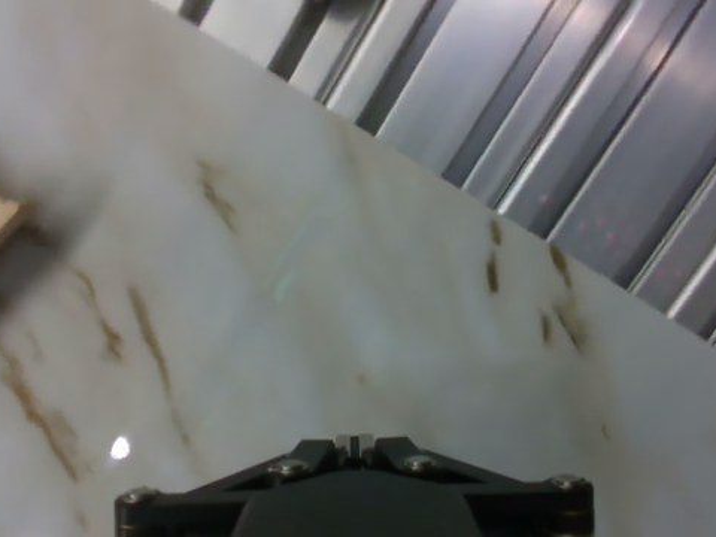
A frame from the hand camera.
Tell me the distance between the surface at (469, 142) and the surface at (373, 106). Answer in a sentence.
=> I get 4.0 cm.
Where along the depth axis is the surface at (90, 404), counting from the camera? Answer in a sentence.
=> The surface at (90, 404) sits about 29.2 cm away.
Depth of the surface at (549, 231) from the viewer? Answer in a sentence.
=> It's roughly 26.9 cm from the lens.
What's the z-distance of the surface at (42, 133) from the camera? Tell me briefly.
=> Roughly 27.3 cm.
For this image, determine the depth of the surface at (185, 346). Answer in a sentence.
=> The surface at (185, 346) sits about 28.5 cm away.
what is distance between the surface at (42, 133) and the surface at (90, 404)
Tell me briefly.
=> Approximately 11.5 cm.
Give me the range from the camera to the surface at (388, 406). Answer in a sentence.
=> It's roughly 28.3 cm from the lens.
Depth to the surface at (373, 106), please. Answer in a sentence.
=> Its depth is about 26.5 cm.
